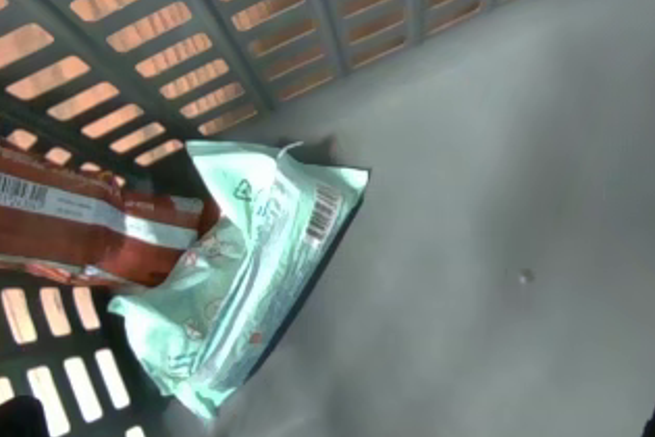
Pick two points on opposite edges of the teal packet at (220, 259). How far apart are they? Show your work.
Real size: about 10.5 cm
Opposite edges: (150, 372), (288, 150)
Apparent size = sqrt((288 - 150)^2 + (372 - 150)^2) = 261 px
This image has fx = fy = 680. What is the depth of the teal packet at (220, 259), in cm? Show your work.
Depth = focal length * real size / apparent size = 680 * 10.5 / 261 = 27.4 cm
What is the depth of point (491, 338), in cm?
30.1
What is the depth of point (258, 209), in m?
0.268
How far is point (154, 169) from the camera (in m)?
0.308
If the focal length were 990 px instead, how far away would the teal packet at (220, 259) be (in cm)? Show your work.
Depth = focal length * real size / apparent size = 990 * 10.5 / 261 = 39.8 cm
